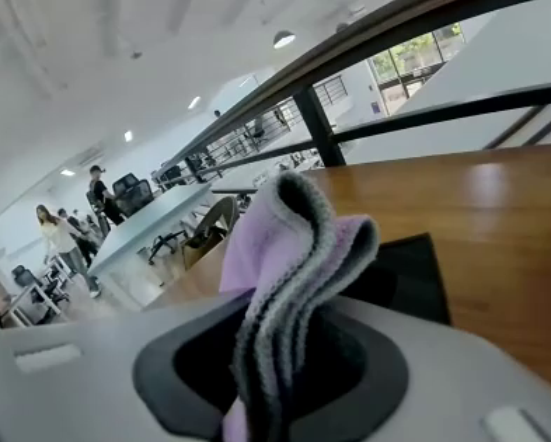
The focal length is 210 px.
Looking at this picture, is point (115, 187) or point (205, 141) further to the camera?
point (115, 187)

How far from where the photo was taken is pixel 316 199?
0.282 feet

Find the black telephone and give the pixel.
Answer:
(410, 274)

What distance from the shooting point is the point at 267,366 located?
81 mm

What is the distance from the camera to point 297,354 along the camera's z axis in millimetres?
86

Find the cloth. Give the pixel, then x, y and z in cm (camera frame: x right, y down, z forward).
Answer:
(281,267), at (0.2, 1.8, 8.3)

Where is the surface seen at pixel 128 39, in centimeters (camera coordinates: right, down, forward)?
(-305.8, -353.4, 286.4)

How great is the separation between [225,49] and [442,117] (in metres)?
5.651

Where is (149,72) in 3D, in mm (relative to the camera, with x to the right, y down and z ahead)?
(-2889, -3235, 3662)

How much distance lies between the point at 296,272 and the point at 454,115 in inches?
20.22

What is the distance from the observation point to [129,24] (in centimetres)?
250.4

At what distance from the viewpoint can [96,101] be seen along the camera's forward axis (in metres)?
3.416

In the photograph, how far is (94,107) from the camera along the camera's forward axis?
11.369 ft

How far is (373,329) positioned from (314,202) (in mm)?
53

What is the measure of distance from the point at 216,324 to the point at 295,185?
2.49 inches

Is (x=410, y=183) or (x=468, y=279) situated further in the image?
(x=410, y=183)

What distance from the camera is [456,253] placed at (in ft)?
0.730

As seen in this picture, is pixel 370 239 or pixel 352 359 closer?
pixel 352 359

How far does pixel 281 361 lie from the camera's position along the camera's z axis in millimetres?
83
